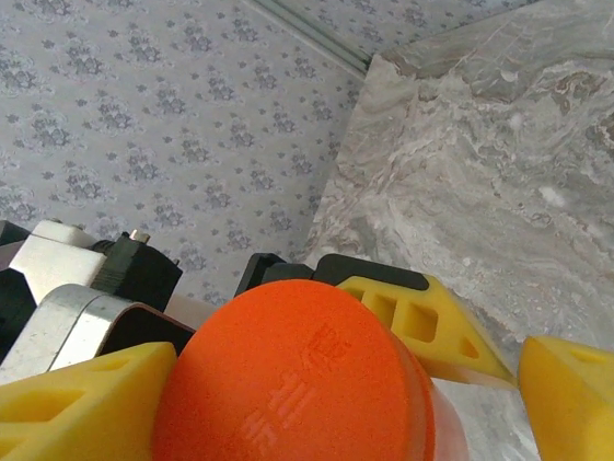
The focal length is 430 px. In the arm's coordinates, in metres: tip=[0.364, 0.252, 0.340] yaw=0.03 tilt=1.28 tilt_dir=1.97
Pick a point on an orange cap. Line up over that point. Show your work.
Orange cap: at (293, 373)
Spot straight below the gripper: (350, 360)
Error right in the picture: about 0.003 m
Error up in the picture: about -0.007 m
Picture right, in the arm's axes = (cos(yaw), sin(yaw)) = (cos(0.03), sin(0.03)) = (1.000, 0.030)
Picture up, in the arm's axes = (-sin(yaw), cos(yaw)) = (-0.030, 1.000)
Move = error right * picture right + error up * picture up = 0.003 * (1.000, 0.030) + (-0.007) * (-0.030, 1.000) = (0.003, -0.007) m
Target = tip + move = (0.364, 0.252) + (0.003, -0.007) = (0.367, 0.245) m
Length of the move = sqrt(0.003^2 + (-0.007)^2) = 0.008 m
Lined up before the move (within 0.02 m)? 0.008 < 0.02, so yes
